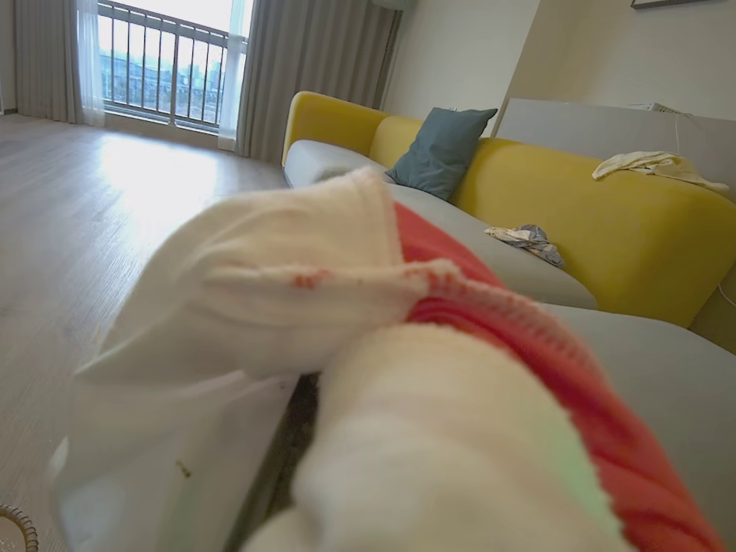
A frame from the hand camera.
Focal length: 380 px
[request] The spot at pixel (x=255, y=113) — depth?
(A) 41.4 ft
(B) 10.7 ft
(C) 81.4 ft
(D) 21.1 ft
[reply] (B) 10.7 ft
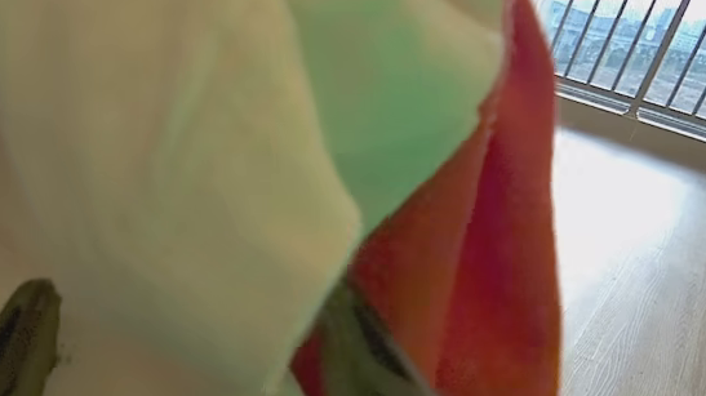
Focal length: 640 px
[request] The spot at pixel (x=651, y=57) — depth?
(A) 17.8 ft
(B) 11.4 ft
[reply] (B) 11.4 ft
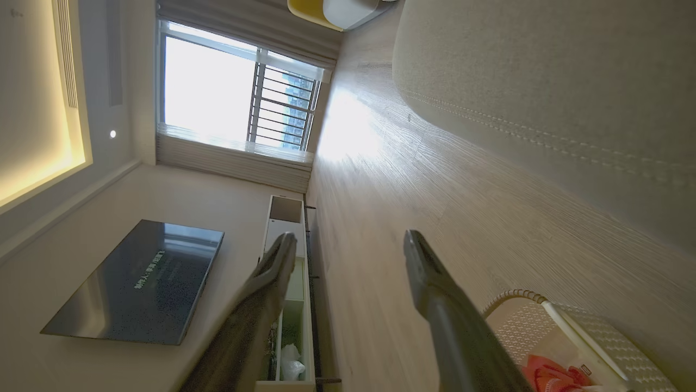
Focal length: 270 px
[request] The spot at pixel (x=366, y=306) — depth?
(A) 2.6 ft
(B) 4.0 ft
[reply] (B) 4.0 ft
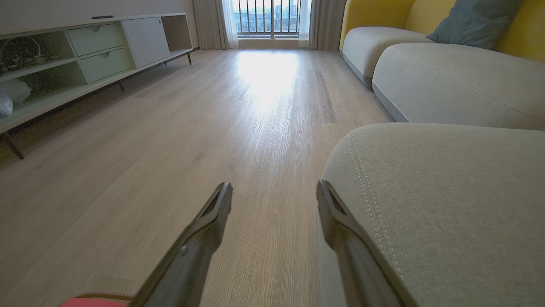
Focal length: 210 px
[request] The spot at pixel (x=169, y=217) — depth?
(A) 5.1 ft
(B) 2.1 ft
(C) 3.2 ft
[reply] (B) 2.1 ft
